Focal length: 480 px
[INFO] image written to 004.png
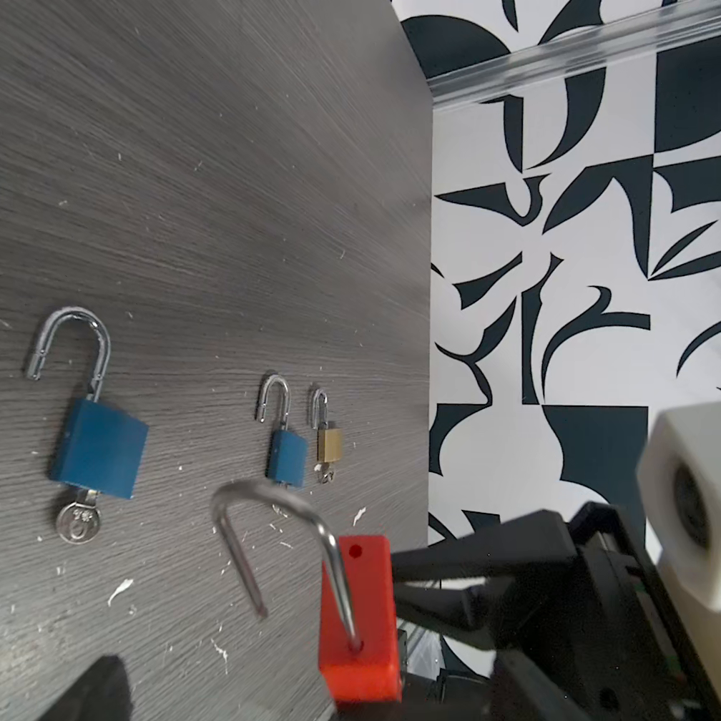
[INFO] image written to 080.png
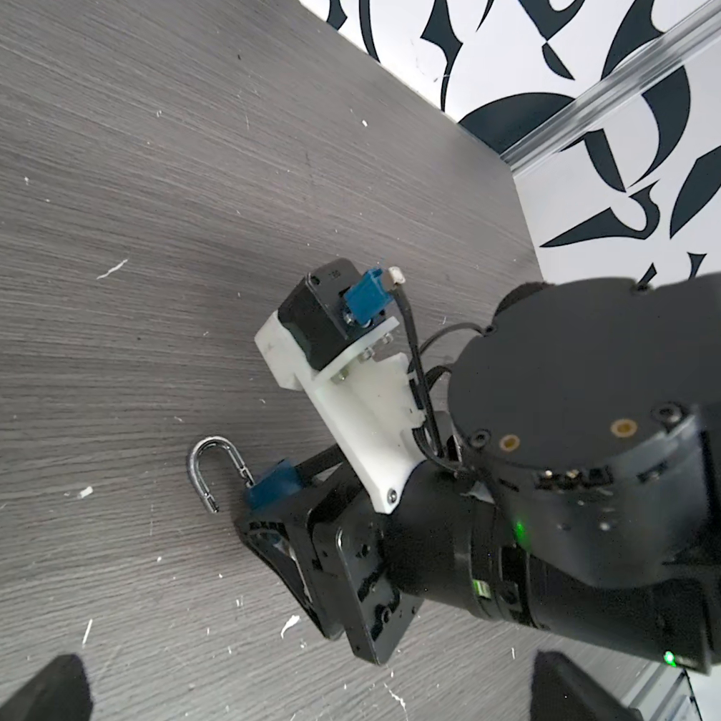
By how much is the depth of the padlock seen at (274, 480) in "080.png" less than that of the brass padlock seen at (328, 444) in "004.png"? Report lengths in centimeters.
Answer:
14.7
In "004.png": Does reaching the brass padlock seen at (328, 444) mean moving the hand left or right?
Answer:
right
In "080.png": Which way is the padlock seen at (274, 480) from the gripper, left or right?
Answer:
left
